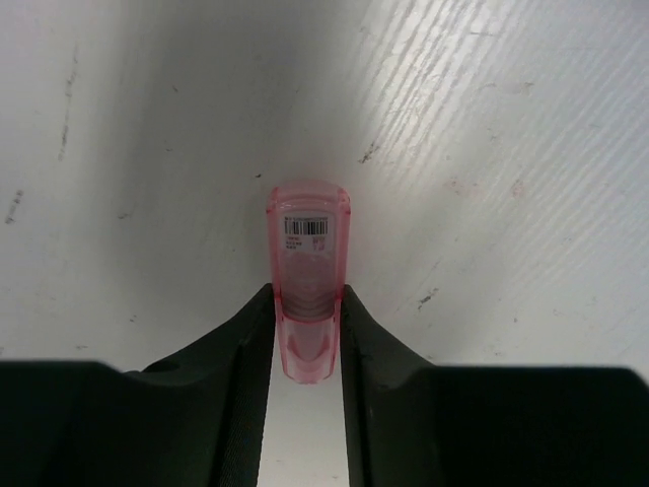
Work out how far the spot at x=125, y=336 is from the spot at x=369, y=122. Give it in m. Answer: 0.132 m
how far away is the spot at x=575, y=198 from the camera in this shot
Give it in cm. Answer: 13.3 cm
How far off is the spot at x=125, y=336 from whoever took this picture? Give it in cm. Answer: 16.7 cm
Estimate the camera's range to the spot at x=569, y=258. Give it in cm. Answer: 14.4 cm
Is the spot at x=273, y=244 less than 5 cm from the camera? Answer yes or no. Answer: No
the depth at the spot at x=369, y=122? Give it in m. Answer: 0.123 m
